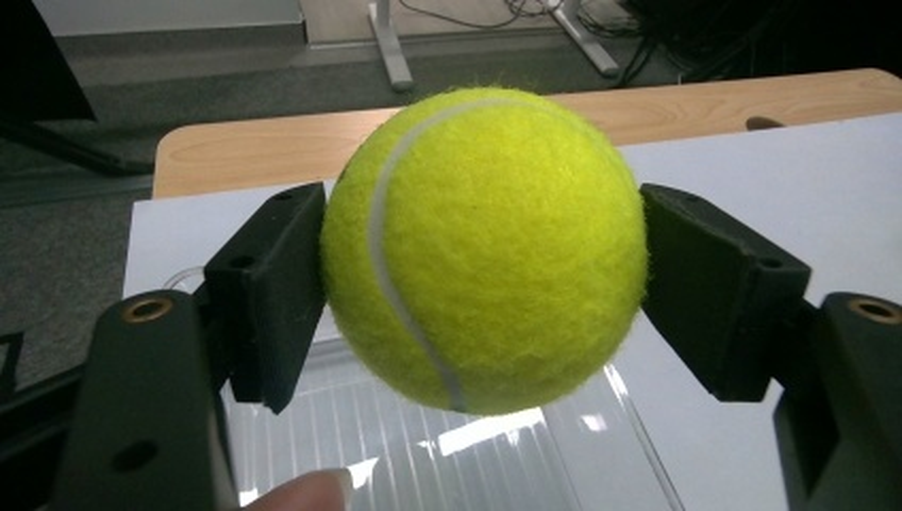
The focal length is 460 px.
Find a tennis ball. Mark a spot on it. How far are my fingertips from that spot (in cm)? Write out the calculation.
Where the fingertips would meet: pixel (471, 235), depth ≈ 10.8 cm
Tennis ball: pixel (483, 239), depth ≈ 8.0 cm
Forward = object depth - fingertip depth = 8.0 - 10.8 = -2.8 cm
Right of the fingertips ≈ 0.1 cm
Down from the fingertips ≈ 0.2 cm
Straight-line distance = √(forward² + right² + down²) = √((-2.8)² + 0.1² + 0.2²) = 2.8 cm
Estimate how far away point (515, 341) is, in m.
0.08
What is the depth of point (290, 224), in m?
0.09
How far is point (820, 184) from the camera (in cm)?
38.2
